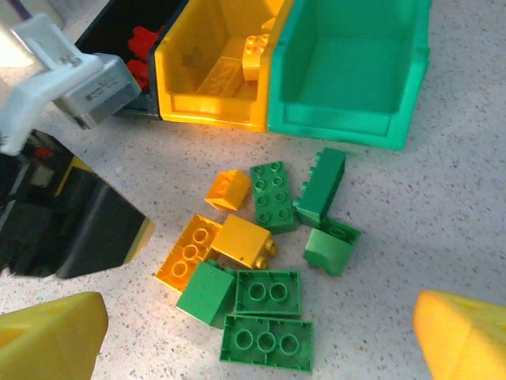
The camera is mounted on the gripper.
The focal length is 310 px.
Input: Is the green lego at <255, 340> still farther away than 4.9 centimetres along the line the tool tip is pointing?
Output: Yes.
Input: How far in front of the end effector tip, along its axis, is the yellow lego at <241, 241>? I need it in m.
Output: Approximately 0.133 metres.
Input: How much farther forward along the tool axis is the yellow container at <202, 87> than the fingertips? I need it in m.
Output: Approximately 0.297 metres.
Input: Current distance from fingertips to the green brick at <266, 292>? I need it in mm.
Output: Approximately 141 millimetres.
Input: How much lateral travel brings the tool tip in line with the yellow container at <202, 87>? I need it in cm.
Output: Left 6.1 centimetres.
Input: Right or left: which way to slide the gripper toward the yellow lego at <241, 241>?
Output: Left.
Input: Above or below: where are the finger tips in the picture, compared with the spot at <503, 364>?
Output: Above.
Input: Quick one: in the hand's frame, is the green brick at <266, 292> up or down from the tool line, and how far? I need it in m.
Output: Down 0.095 metres.
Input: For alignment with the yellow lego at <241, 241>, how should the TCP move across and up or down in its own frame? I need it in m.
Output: Left 0.012 metres and down 0.069 metres.
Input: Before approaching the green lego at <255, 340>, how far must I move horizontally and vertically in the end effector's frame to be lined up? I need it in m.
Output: Left 0.001 metres and down 0.118 metres.
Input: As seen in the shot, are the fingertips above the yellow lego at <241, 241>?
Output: No.
